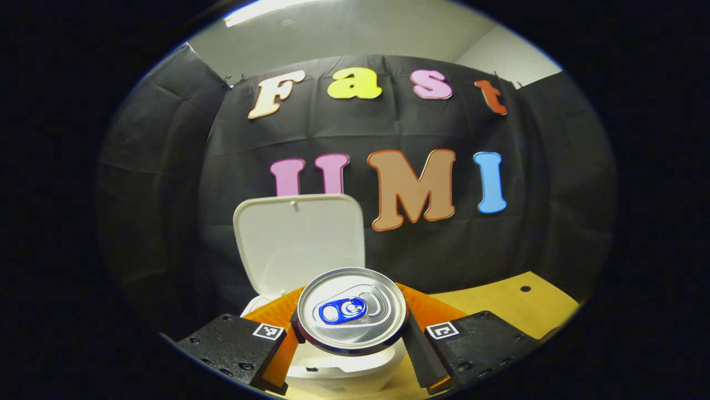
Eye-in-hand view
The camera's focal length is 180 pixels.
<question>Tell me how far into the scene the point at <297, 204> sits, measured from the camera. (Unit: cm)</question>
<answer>22.7cm.</answer>
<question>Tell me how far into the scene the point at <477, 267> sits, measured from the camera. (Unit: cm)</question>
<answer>56.0cm.</answer>
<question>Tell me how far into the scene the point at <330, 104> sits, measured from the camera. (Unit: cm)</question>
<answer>60.5cm.</answer>
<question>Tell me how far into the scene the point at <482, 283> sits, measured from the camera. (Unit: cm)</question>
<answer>54.2cm.</answer>
